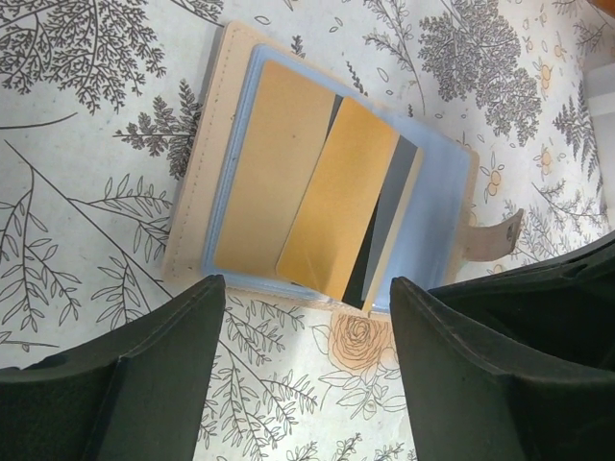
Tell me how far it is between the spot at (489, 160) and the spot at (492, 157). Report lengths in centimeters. approx 0.4 cm
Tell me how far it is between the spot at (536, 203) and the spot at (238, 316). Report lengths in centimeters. approx 22.4 cm
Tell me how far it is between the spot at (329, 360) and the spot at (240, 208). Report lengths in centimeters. approx 8.4 cm
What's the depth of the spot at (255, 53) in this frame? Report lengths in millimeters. Estimated at 168 mm.
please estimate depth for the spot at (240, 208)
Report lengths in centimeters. Around 16.3 cm.
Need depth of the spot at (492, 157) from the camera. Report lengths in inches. It's roughly 10.1 in from the lens.
